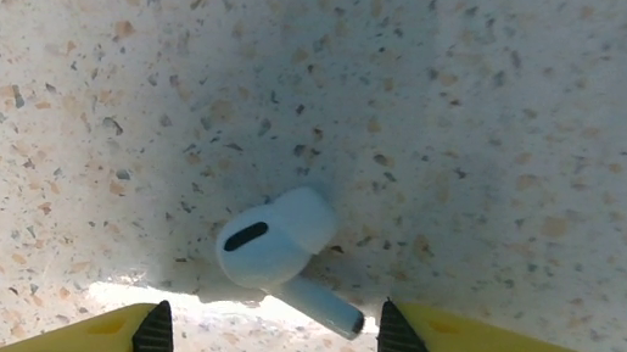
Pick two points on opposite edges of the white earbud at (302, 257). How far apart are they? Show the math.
Physical size ≈ 2.2 cm
Endpoints: (281, 300), (328, 205)
Size in pixels = sqrt((328 - 281)^2 + (300 - 205)^2) = 106 px
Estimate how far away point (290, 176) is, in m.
0.094
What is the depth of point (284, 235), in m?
0.090
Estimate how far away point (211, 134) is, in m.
0.094
